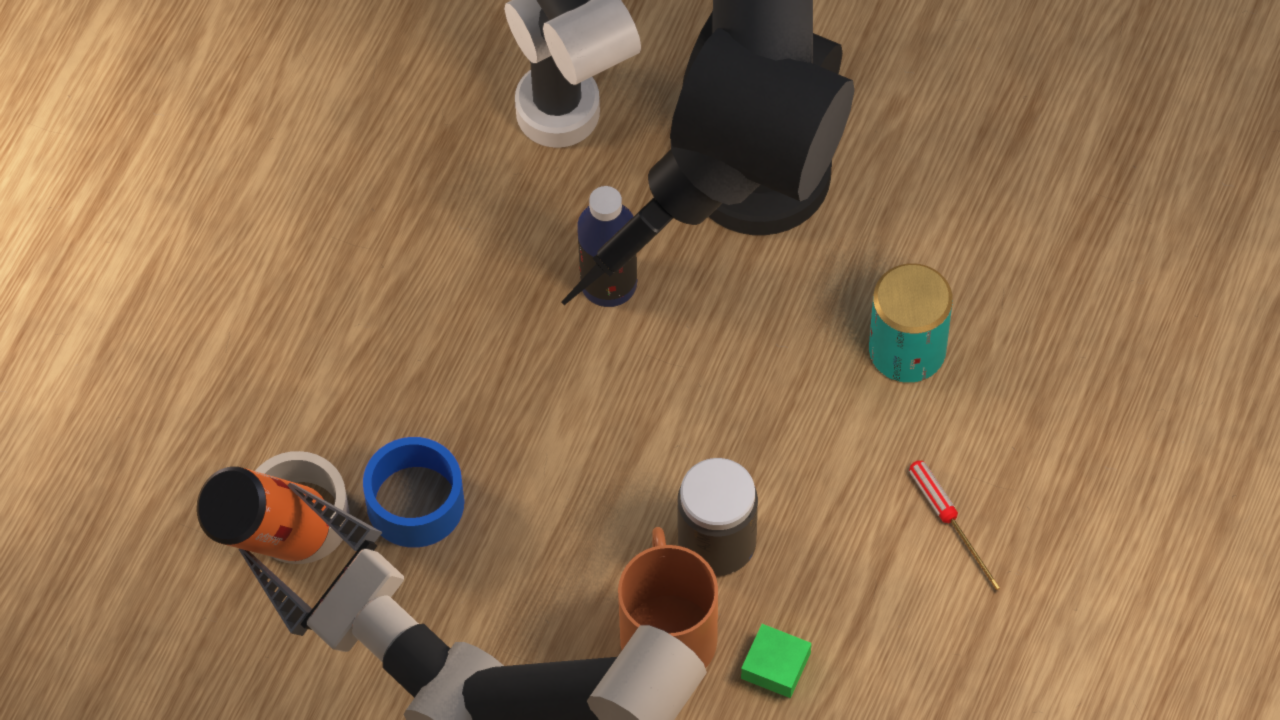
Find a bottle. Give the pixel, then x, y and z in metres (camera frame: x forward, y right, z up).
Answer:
(593,236), at (3.573, -0.044, 0.116)

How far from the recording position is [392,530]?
11.609ft

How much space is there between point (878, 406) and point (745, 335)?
147mm

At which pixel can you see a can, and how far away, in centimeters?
(259, 514), 317.0 centimeters

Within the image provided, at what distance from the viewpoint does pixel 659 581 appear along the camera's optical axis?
350.2 cm

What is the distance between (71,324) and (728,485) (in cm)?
68.0

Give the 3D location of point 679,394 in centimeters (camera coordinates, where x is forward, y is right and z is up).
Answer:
(363.3, 3.8, -3.3)

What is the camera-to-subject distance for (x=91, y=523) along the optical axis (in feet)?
11.74

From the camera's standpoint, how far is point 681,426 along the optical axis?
3.62 meters

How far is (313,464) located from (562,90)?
17.67 inches

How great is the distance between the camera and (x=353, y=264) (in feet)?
12.15

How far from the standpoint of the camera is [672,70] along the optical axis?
3801mm

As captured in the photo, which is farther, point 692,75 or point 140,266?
point 140,266

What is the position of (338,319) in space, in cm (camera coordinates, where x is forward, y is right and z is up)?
(367.6, -29.0, 3.9)

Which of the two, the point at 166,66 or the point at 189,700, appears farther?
the point at 166,66

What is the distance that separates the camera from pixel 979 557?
353.9cm

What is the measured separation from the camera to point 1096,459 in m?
3.60

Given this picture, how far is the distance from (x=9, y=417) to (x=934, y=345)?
2.889 ft

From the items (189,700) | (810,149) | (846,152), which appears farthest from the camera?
(846,152)
